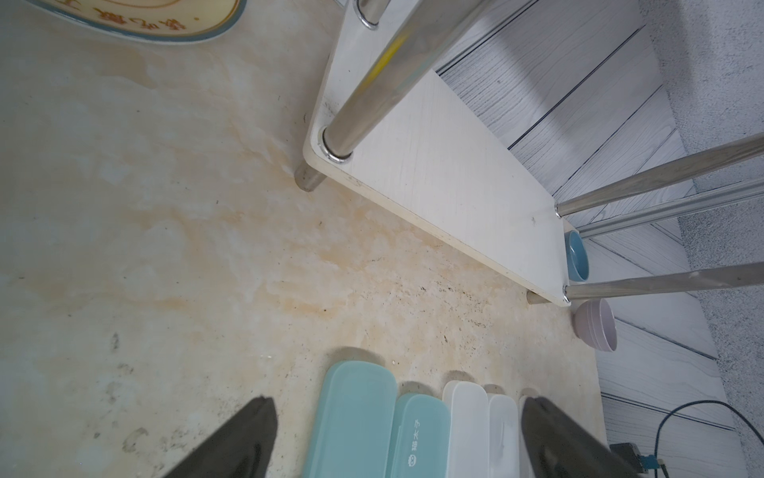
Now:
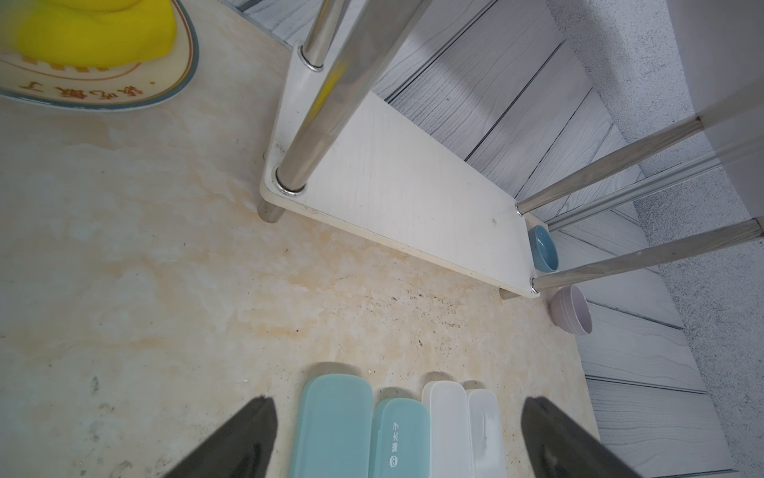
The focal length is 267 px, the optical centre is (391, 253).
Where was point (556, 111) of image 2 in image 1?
[615, 108]
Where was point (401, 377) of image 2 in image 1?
[424, 372]
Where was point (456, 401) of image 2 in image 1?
[477, 404]
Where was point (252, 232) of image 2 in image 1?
[286, 199]
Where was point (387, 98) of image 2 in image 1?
[438, 70]
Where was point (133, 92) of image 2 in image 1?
[175, 26]
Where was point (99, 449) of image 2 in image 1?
[115, 411]
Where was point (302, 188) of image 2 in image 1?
[349, 155]
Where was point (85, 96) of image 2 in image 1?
[124, 22]
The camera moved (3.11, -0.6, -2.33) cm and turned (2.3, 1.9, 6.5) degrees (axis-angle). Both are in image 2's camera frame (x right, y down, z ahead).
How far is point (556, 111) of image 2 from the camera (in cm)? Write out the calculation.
Same point in image 1: (615, 108)
Lens distortion: small, but non-square pixels can throw off triangulation
Estimated depth ≈ 52.7 cm
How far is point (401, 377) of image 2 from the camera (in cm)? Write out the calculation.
Same point in image 1: (424, 372)
Lens distortion: small, but non-square pixels can throw off triangulation
Estimated depth ≈ 33.5 cm
